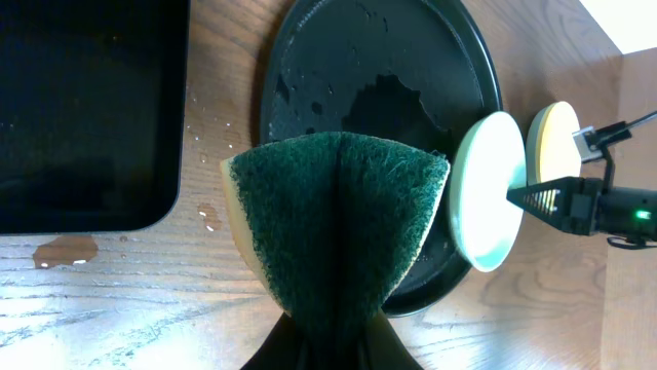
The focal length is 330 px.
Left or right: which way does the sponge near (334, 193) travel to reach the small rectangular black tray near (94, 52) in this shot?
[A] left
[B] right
A
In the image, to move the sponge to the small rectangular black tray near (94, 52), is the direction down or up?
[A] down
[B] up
B
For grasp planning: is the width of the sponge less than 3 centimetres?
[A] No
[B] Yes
A
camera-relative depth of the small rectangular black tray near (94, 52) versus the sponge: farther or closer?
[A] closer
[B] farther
B
